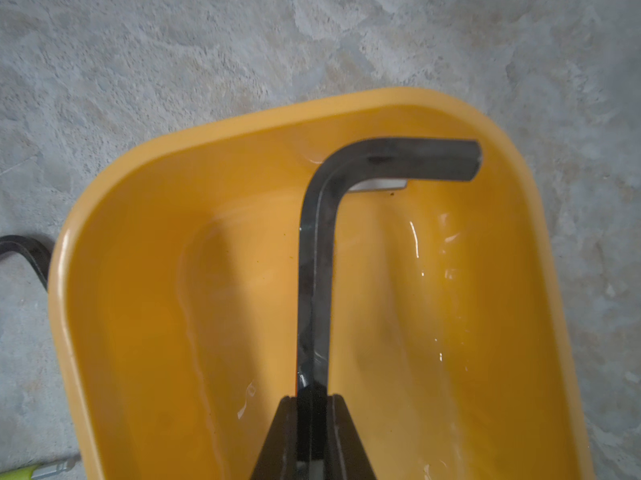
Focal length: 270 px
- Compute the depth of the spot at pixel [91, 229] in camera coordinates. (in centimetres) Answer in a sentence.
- The spot at pixel [91, 229] is at a depth of 8.7 cm.
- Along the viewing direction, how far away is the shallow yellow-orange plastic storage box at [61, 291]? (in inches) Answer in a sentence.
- In this image, the depth of the shallow yellow-orange plastic storage box at [61, 291] is roughly 3.2 in.
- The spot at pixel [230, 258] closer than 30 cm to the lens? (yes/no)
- Yes
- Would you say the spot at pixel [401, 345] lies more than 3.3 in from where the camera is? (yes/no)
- Yes
